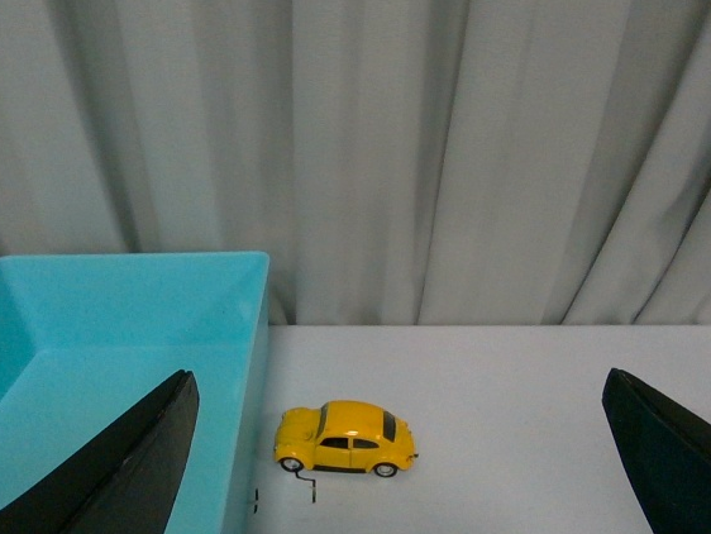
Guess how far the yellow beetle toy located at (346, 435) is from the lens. 360 mm
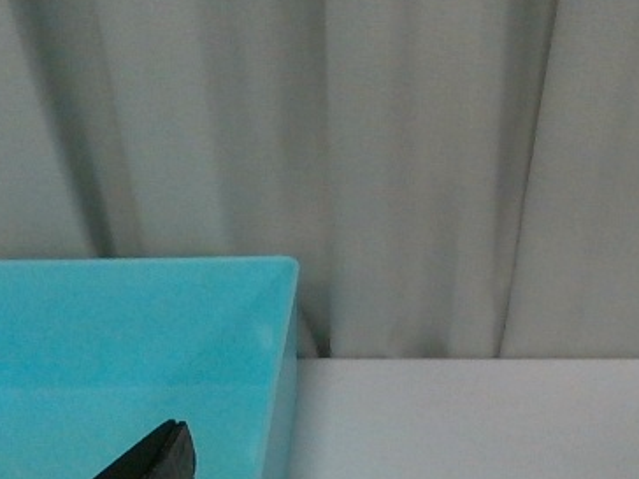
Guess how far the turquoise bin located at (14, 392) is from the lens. 508 mm
